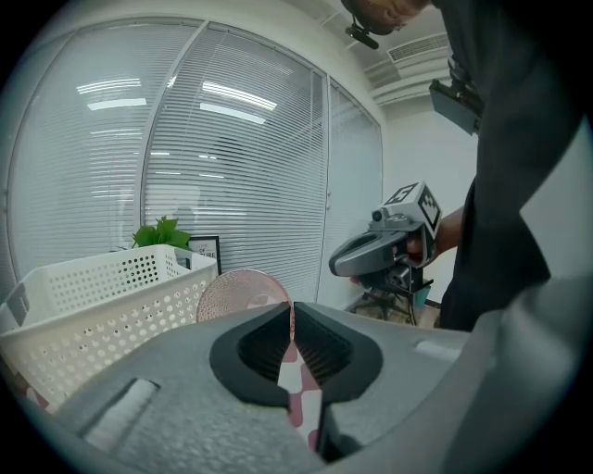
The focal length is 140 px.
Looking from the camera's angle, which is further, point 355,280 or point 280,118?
point 280,118

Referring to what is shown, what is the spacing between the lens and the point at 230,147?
0.608 meters

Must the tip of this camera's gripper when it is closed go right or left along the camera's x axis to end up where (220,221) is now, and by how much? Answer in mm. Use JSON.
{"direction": "left", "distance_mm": 380}

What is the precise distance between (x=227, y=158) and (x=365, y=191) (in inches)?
52.81

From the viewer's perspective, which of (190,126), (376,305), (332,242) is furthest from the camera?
(376,305)

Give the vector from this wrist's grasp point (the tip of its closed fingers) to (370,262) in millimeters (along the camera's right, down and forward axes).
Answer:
(80, -22, 43)

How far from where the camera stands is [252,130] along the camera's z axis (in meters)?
0.653

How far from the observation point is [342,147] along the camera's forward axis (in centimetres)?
108.6

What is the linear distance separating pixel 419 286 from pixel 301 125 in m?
1.084

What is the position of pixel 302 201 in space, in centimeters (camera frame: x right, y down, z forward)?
(4.8, -23.1, 91.9)

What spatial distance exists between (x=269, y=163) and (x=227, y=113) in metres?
0.365

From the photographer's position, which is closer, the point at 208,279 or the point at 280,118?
the point at 208,279

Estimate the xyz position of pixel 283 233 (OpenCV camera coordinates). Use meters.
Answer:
(-0.071, -0.013, 0.868)

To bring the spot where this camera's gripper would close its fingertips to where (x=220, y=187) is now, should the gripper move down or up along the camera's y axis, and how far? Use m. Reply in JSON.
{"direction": "up", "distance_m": 0.291}

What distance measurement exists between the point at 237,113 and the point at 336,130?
0.845 m

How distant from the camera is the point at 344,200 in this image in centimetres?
117.4

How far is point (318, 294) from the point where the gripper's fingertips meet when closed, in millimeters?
1153

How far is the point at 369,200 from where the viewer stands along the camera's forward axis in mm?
1455

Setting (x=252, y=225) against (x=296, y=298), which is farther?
(x=296, y=298)

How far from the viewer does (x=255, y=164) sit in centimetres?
70.0

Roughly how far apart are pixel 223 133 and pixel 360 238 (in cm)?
79.1

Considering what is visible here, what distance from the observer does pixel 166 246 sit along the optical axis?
0.980 feet

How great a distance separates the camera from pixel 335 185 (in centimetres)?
108.9

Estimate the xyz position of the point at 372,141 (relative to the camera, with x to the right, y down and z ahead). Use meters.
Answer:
(0.958, -1.173, 1.407)

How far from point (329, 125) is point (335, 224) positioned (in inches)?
33.29

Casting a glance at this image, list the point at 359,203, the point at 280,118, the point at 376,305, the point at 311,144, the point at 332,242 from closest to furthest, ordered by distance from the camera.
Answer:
the point at 280,118 < the point at 311,144 < the point at 332,242 < the point at 359,203 < the point at 376,305

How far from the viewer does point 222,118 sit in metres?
0.551
